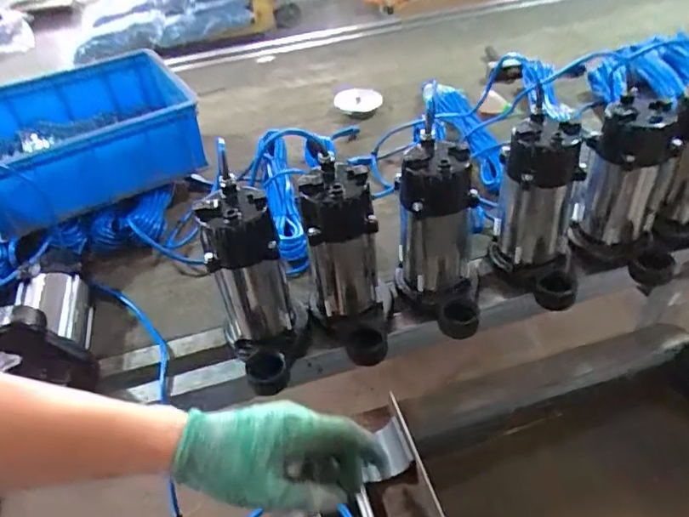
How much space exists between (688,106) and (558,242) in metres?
0.26

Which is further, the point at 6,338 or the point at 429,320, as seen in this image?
the point at 429,320

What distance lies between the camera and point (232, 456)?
15.75 inches

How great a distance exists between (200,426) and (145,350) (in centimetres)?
42.2

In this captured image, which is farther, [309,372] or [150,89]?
[150,89]

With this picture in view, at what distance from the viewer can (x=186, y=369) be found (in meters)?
0.77

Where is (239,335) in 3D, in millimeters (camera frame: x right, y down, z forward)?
(-148, 108, 749)

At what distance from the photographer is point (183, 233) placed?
2.986ft

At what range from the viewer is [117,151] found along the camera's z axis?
1036mm

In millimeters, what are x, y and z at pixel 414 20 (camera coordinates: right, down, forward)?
(203, -688, 1536)

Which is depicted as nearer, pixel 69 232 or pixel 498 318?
pixel 498 318

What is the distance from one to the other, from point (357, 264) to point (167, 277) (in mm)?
392

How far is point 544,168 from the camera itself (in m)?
0.71

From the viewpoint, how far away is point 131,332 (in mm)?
843

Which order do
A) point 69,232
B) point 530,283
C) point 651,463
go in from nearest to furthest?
point 651,463 < point 530,283 < point 69,232

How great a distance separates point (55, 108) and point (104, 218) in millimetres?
348

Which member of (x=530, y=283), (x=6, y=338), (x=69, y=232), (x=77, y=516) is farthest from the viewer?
(x=77, y=516)

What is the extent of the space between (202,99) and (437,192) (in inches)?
35.36

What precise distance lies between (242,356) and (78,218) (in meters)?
0.44

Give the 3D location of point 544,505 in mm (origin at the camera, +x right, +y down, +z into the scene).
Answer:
(275, 340, 730)

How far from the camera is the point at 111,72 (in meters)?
1.14

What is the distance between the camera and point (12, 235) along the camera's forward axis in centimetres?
91.8

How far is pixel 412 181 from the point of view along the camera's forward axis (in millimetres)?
678
